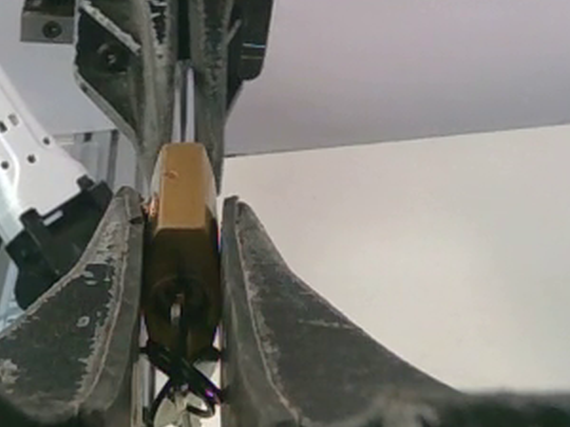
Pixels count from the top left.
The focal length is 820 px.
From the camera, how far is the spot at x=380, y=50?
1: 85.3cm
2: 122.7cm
1
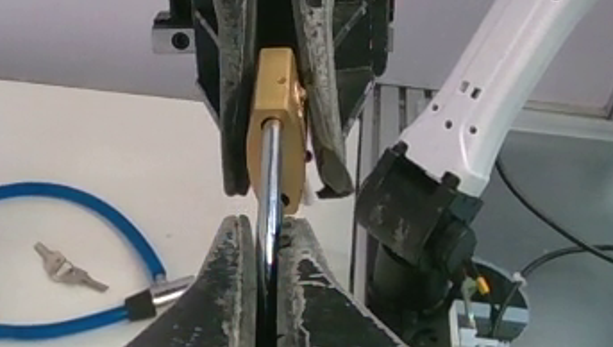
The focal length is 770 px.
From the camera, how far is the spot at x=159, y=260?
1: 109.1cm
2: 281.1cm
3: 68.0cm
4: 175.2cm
3
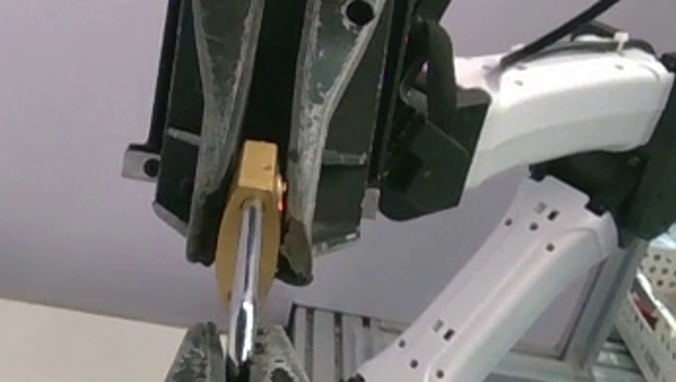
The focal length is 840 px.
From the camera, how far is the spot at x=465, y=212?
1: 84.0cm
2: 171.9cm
1
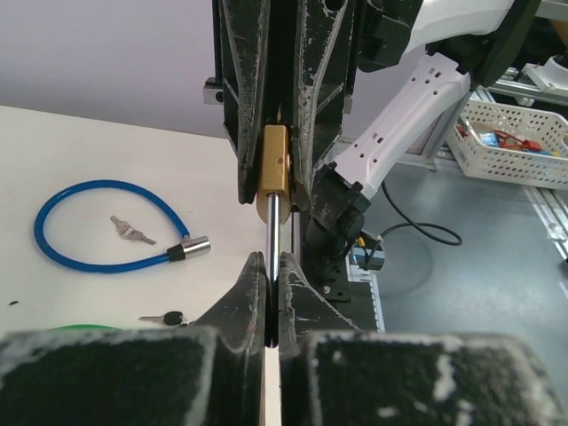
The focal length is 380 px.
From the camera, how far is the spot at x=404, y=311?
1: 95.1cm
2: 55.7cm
2
